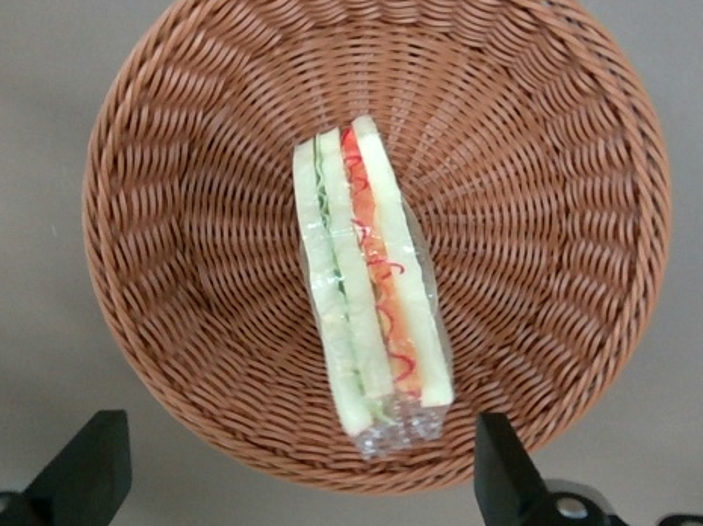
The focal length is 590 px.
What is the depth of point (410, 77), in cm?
30.9
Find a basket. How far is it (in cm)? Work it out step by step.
Location: (167, 165)
Endpoints: (83, 208), (668, 208)
Apparent size = 668 - 83 = 585 px
Physical size ≈ 28.7 cm
Distance from the camera = focal length · physical size / apparent size = 590 · 28.7 / 585 = 28.9 cm
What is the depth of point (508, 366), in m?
0.34
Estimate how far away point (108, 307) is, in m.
0.31
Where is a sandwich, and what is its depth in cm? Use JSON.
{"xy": [369, 287], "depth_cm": 25.4}
